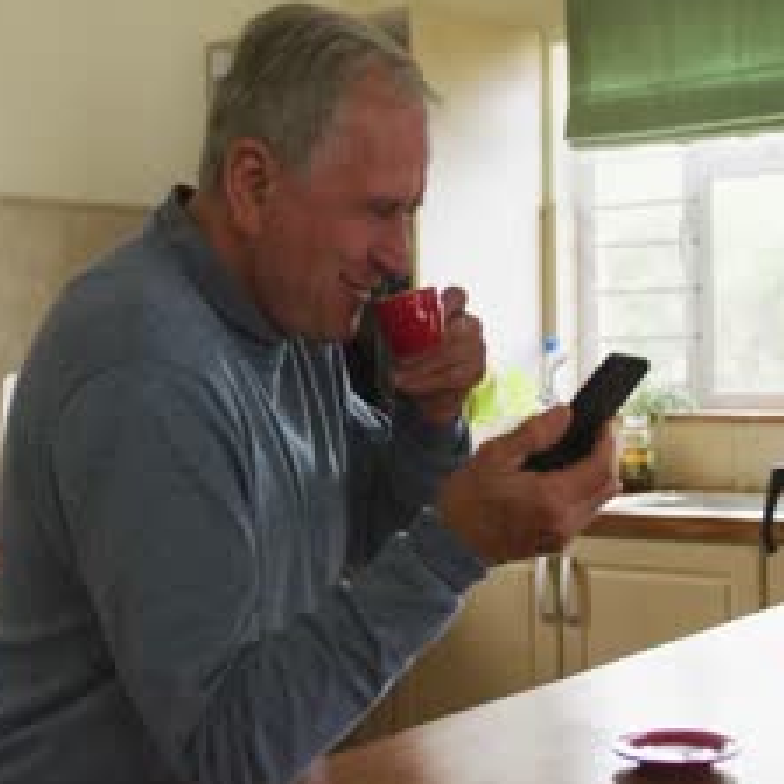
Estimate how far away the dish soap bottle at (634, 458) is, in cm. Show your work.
Edges: (635, 415), (638, 492)
True size ~ 18.8 cm
Size in the image = sqrt((638 - 635)**2 + (492 - 415)**2) = 77 px
Focal length ~ 1540 px
Depth = focal length * true size / size in the image = 1540 * 18.8 / 77 = 376.0 cm
